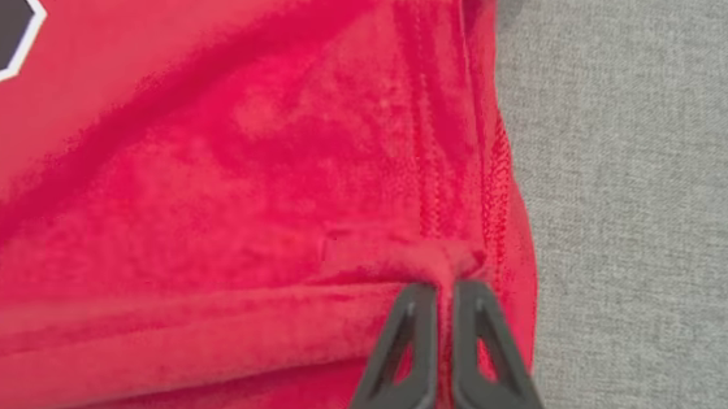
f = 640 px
Question: Give me the range from the camera to the garment @ <108, 108>.
A: 253 mm B: 514 mm C: 178 mm D: 361 mm
Answer: C

Question: Looking at this photo, what's the depth of point <281, 305>?
A: 92 mm B: 145 mm C: 228 mm
Answer: B

Question: Checking: how far is point <576, 303> from my camera right now?
A: 170 mm B: 81 mm C: 357 mm
Answer: A

